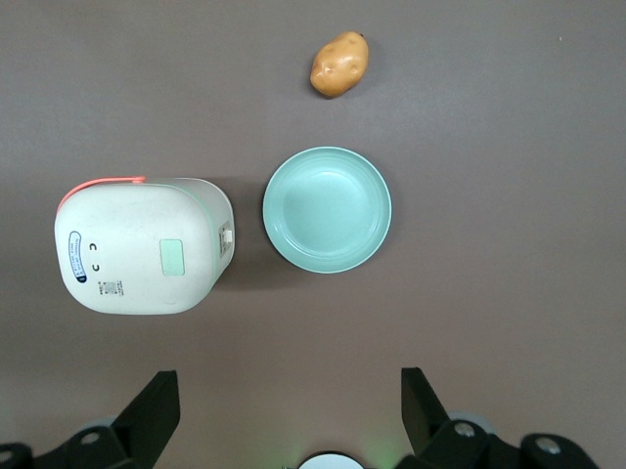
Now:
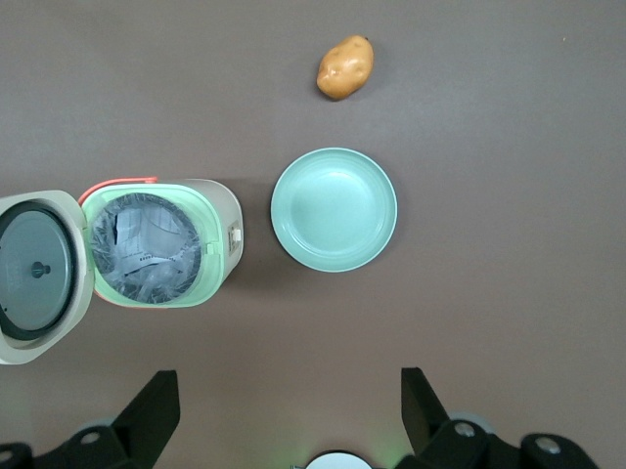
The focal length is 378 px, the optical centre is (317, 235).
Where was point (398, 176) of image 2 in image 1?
[392, 176]
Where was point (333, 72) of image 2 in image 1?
[327, 69]
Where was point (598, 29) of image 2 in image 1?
[594, 29]
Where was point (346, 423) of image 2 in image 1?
[339, 424]
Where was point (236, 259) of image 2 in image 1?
[227, 260]
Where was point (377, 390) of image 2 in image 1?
[369, 391]
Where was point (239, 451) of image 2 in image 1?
[230, 454]
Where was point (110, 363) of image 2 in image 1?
[96, 366]
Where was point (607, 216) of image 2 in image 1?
[600, 217]
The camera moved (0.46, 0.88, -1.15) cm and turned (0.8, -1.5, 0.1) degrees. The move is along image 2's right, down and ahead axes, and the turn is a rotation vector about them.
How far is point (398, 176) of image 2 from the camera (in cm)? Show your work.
Match in image 1: (392, 176)
Lens distortion: small
With the camera's turn undone = (392, 176) rotated by (-0.8, 1.5, -0.1) degrees = (402, 181)
Parallax in y = 181 - 176 = 5 px, too small to triangulate
Estimated depth ≈ 60.6 cm
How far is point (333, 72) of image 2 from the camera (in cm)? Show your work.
Match in image 1: (327, 69)
Lens distortion: small
With the camera's turn undone = (327, 69) rotated by (-0.8, 1.5, -0.1) degrees = (337, 75)
Parallax in x = 337 - 333 = 4 px, too small to triangulate
Estimated depth ≈ 53.0 cm
